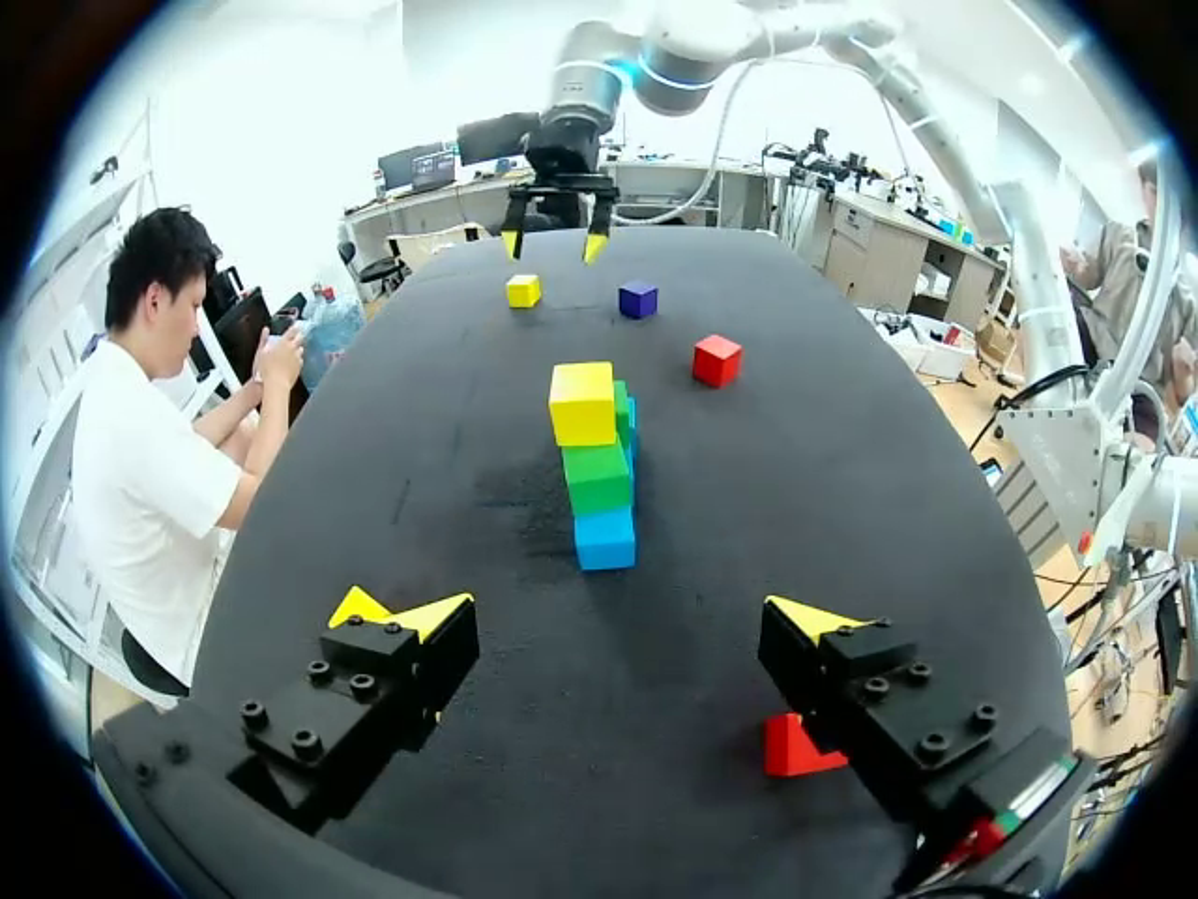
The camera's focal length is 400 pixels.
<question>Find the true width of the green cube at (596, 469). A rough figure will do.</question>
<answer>Approximately 3 centimeters</answer>
